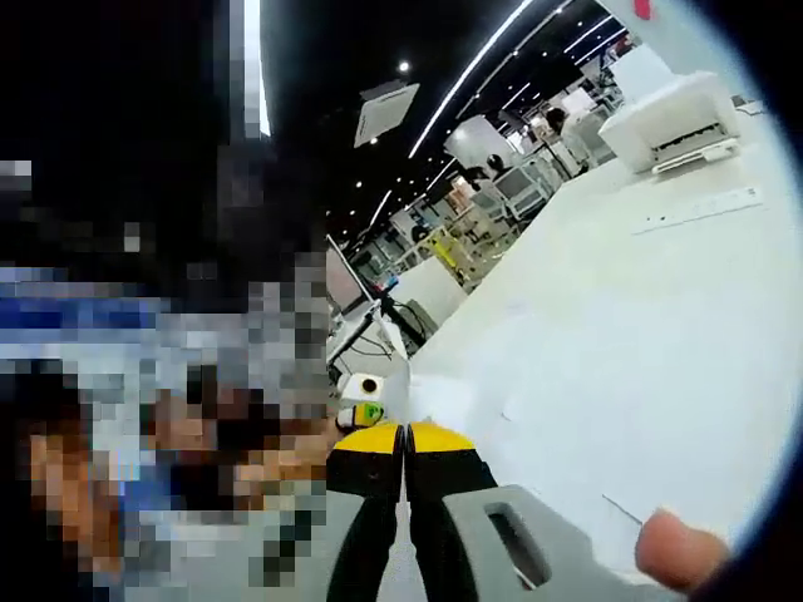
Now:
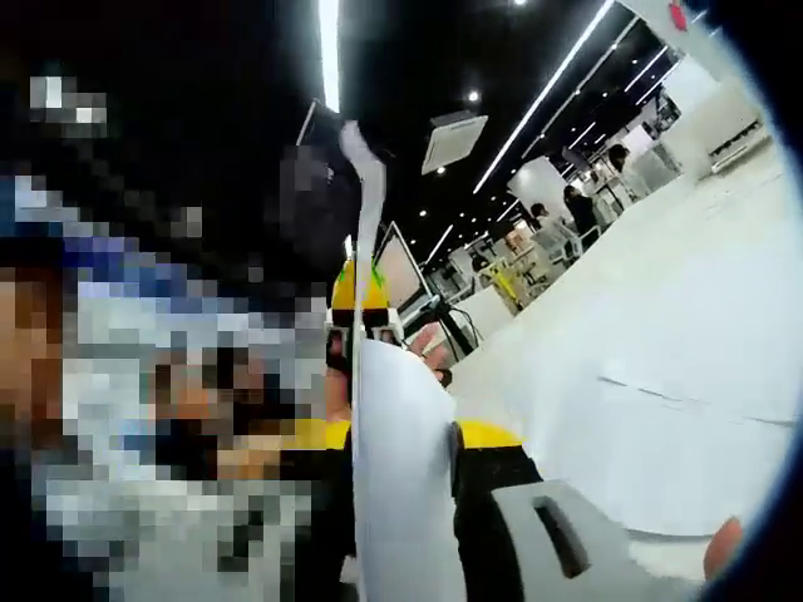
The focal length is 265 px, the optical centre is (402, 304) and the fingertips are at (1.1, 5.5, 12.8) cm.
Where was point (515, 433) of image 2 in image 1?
[467, 436]
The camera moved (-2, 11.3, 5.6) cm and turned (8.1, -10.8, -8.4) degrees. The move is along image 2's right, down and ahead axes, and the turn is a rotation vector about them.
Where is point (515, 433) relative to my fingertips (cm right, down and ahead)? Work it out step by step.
Match in image 1: (467, 436)
Lens distortion: too large to triangulate
Estimated depth ≈ 18.4 cm
Right of the camera ≈ 9.2 cm
Down from the camera ≈ 10.6 cm
Offset = (right, down, depth) - fingertips = (9.2, 10.6, 18.4) - (1.1, 5.5, 12.8) = (8.1, 5.1, 5.6) cm
Between the fingers? no
